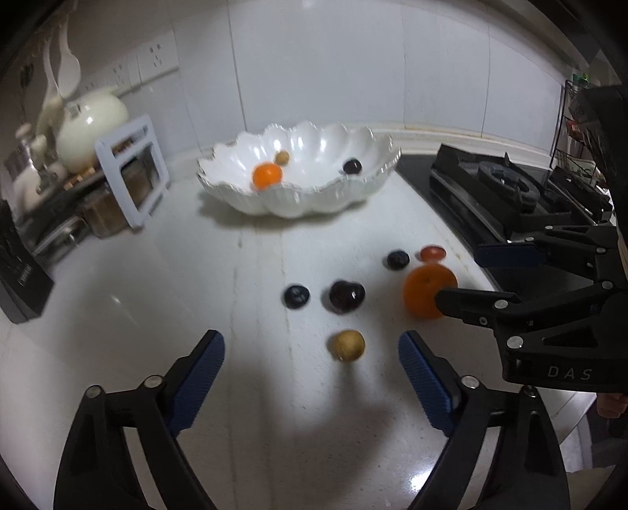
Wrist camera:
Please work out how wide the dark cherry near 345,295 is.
~2.8 centimeters
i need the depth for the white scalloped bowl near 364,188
~24.8 centimeters
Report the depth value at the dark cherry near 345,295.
~18.4 centimeters
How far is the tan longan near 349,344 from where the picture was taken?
~15.5 centimeters
